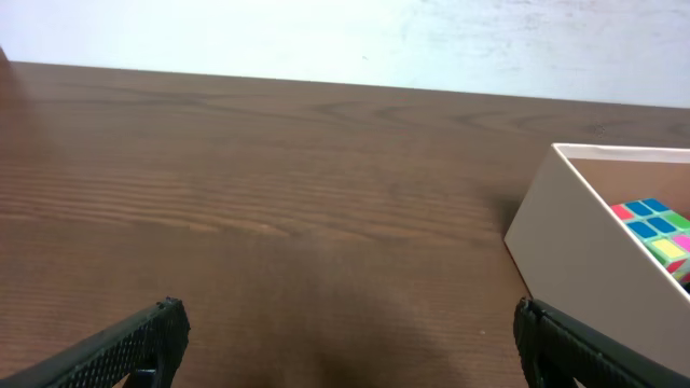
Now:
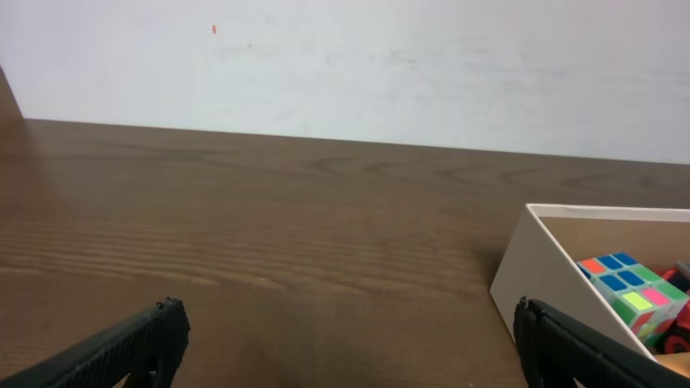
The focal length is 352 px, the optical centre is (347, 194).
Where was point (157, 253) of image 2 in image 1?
[155, 200]
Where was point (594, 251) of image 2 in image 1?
[623, 196]
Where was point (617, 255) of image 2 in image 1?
[646, 201]
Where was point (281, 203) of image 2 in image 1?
[284, 148]
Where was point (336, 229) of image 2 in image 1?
[342, 175]
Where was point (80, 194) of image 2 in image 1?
[71, 140]
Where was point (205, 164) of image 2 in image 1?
[202, 109]
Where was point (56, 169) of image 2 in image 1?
[45, 114]
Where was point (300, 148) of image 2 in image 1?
[303, 92]
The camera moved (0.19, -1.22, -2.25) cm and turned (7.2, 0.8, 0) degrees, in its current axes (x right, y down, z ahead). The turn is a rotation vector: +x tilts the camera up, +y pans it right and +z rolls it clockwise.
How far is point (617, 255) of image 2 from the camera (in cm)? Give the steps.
Match in image 1: (646, 201)
Lens distortion: small
Corrected for the turn = (646, 201) rotated by (-7.2, -0.8, 0) degrees = (641, 245)
Shift in x = 641 - 617 = 24 px
Pixels from centre = 641 - 347 = 294 px
Depth = (focal length · move right - pixels from centre · move ahead) / shift = (352 · 0.19 - 294 · (-2.25)) / 24 = (66.88 - (-661.5)) / 24 = 728.38 / 24 = 30.3 cm
